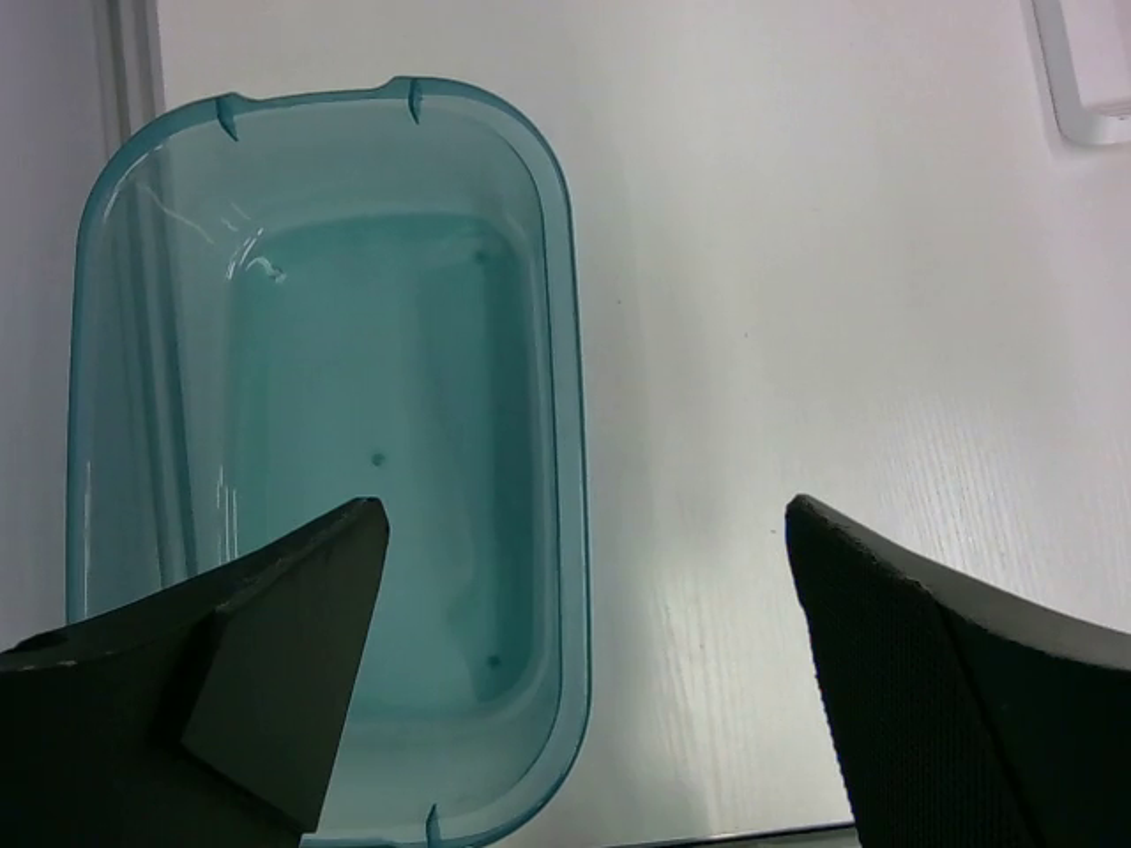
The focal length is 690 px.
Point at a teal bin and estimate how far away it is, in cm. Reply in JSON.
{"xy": [327, 295], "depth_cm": 41.3}
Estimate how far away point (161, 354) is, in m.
0.383
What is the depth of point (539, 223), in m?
0.325
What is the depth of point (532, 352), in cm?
39.7
